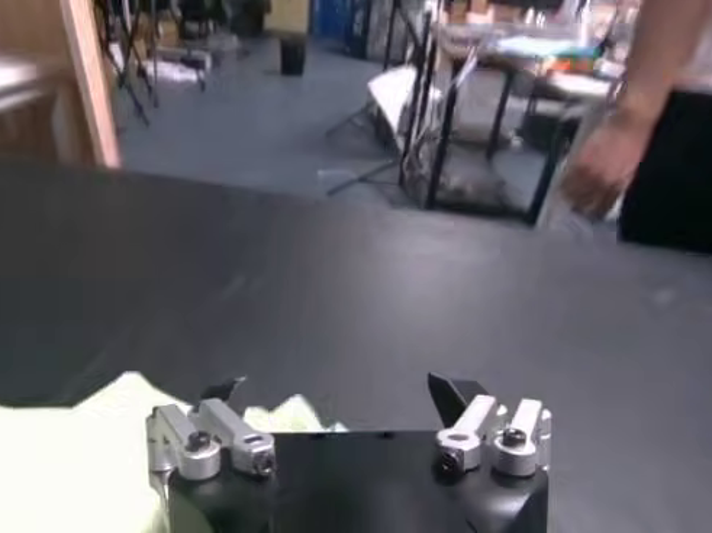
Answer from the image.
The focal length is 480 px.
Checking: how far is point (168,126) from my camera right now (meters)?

about 3.203 m

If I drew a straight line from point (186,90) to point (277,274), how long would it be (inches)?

about 163.0 in

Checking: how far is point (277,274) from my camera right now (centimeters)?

about 41.0 cm

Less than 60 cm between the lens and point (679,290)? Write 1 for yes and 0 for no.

1

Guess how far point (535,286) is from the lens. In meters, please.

about 0.439 m

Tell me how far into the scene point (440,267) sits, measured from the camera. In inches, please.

about 17.6 in

